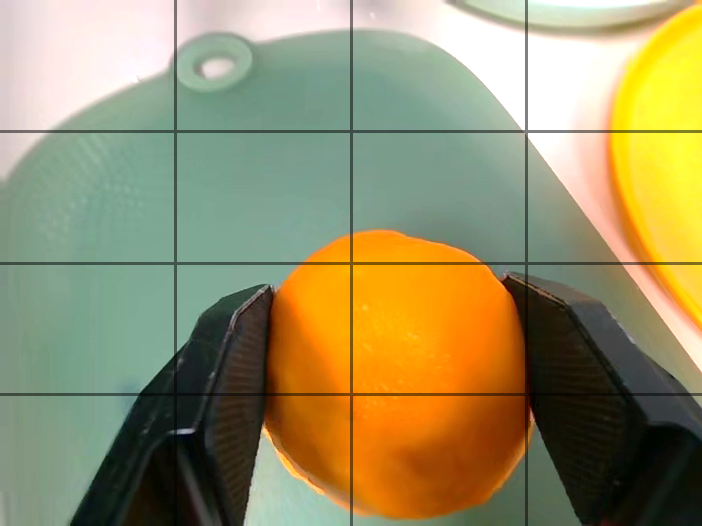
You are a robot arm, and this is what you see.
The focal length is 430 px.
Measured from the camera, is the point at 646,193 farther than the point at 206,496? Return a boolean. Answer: true
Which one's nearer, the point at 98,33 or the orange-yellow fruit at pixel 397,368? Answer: I'd say the orange-yellow fruit at pixel 397,368.
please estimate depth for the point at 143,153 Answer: Looks like 176 millimeters.
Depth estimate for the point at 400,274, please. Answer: It's about 81 millimeters away.
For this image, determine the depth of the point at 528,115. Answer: Estimated at 182 millimeters.
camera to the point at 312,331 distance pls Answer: It's 80 millimeters away.
